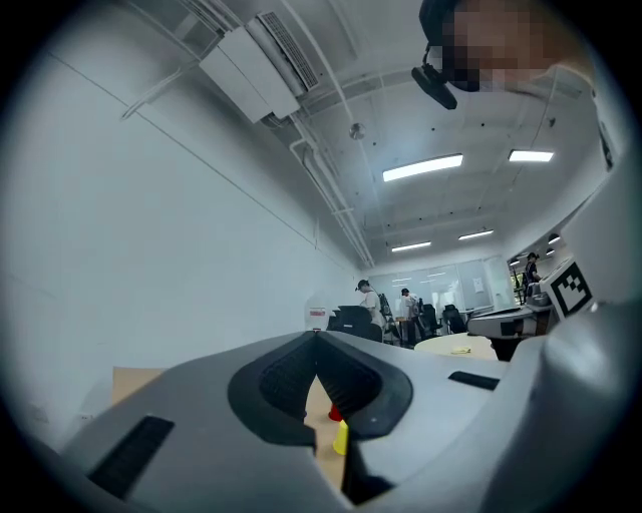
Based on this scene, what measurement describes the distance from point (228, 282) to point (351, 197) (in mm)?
3437

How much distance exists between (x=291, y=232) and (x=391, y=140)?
2.35 metres

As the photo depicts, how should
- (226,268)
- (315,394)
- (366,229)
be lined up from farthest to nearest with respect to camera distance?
(366,229) > (226,268) > (315,394)

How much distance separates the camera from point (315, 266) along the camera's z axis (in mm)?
2381

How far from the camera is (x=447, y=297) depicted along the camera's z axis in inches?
159.94

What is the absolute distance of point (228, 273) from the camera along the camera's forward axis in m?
1.02

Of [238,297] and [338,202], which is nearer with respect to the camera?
[238,297]

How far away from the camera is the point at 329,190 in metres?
2.21

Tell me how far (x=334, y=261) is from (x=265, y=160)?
7.573 ft

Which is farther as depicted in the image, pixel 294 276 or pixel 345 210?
pixel 345 210

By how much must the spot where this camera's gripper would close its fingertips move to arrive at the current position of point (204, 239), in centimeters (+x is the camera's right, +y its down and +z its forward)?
(-78.4, -16.8, 77.5)

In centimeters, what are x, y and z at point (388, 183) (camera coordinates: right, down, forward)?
(162.7, -168.4, 310.0)

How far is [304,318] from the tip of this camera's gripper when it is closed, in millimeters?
1887

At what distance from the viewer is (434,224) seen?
13.760 ft

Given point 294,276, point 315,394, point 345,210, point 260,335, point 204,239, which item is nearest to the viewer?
point 315,394

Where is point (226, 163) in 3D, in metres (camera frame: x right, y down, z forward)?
(-0.824, -0.837, 1.107)

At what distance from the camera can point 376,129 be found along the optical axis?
191.7 cm

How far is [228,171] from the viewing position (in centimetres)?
112.7

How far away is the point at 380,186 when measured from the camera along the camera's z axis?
3.20m

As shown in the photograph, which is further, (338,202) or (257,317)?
(338,202)

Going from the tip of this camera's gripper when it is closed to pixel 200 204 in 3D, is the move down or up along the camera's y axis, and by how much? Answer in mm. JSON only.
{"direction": "up", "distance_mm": 420}

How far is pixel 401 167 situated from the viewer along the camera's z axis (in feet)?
5.62

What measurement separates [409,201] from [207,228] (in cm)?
446.1

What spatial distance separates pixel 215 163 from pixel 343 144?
7.019 feet

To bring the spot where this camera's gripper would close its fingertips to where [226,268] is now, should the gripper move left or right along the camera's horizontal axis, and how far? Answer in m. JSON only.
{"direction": "left", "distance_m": 0.686}

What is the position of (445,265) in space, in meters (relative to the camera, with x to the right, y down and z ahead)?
(4.491, 0.295, 4.381)

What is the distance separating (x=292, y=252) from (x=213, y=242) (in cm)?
101.1
